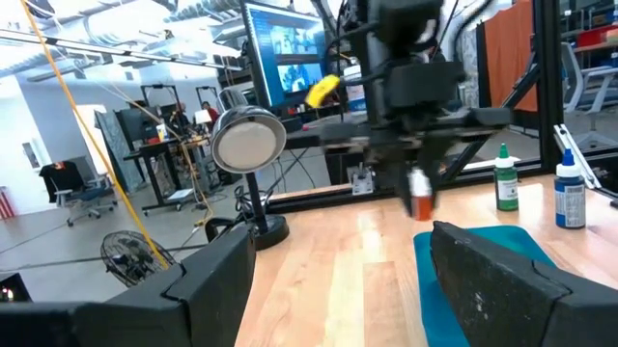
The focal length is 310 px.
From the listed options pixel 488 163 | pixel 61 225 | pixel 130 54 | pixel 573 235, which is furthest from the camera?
pixel 130 54

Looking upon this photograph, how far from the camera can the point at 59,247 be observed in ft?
11.085

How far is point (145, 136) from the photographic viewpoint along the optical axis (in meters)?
3.702

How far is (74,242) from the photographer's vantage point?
3.418 m

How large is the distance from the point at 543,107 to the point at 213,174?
3776 mm

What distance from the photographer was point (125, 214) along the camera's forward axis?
406.4 cm

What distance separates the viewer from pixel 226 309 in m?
0.078

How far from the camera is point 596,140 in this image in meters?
2.460

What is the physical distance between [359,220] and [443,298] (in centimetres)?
30.5

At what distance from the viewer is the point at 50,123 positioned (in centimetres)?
473.2

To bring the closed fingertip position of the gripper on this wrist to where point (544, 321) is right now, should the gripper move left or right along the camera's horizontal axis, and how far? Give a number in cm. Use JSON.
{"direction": "right", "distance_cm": 3.5}

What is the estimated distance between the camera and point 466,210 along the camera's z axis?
600 mm

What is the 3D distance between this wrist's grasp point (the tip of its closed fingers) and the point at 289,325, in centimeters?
33.1

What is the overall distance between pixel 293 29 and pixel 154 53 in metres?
4.145

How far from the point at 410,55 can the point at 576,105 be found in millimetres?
3233

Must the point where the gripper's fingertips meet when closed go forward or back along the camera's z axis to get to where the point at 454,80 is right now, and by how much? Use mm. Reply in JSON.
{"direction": "forward", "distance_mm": 140}

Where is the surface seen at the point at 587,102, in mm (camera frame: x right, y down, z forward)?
(2323, -624, 2604)

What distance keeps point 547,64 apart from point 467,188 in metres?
0.295

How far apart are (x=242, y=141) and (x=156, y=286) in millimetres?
452

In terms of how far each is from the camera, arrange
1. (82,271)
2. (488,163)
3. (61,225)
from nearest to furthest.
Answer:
(488,163) → (82,271) → (61,225)

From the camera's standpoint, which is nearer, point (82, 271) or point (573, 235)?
point (573, 235)

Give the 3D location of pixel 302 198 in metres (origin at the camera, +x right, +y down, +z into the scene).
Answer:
(-0.024, 0.058, 0.841)

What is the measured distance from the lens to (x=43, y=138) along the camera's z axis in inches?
185.28

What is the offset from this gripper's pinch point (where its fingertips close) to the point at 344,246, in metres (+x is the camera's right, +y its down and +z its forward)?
(0.049, 0.107, 0.456)

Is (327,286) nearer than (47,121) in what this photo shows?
Yes

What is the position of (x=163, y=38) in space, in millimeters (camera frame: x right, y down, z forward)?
(-2190, -2053, 4587)
